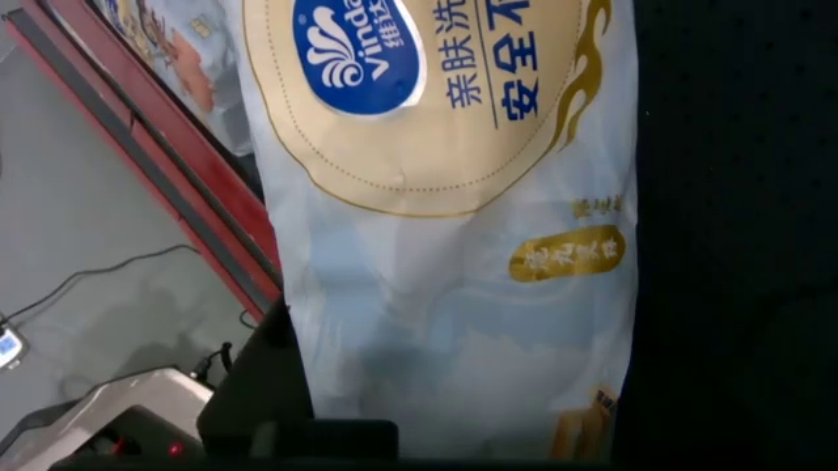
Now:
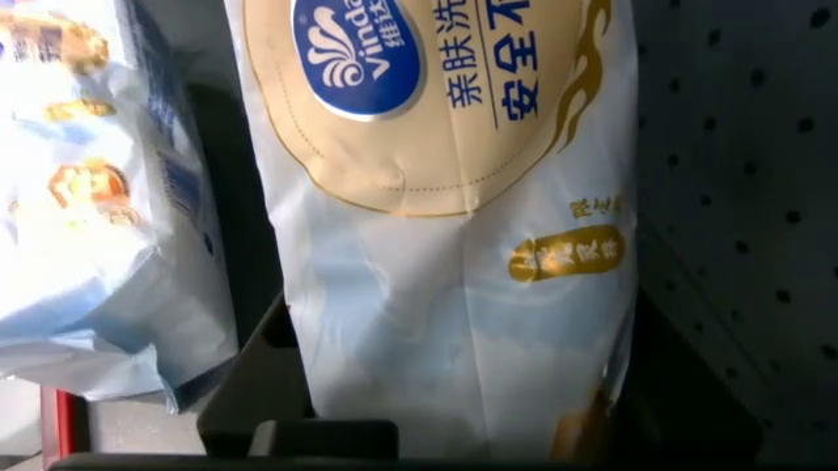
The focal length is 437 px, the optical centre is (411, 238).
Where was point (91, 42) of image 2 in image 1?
out of view
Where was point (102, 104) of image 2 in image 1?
out of view
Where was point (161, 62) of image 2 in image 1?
out of view
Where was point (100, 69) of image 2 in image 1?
out of view
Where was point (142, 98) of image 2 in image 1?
out of view
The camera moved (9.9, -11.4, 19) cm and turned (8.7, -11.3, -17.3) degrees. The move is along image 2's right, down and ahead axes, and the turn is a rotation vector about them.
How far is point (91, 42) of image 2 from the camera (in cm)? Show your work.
Same point in image 1: out of view, so can't triangulate
Depth ≈ 18.2 cm
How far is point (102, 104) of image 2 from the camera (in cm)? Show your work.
Same point in image 1: out of view, so can't triangulate
Depth ≈ 16.3 cm
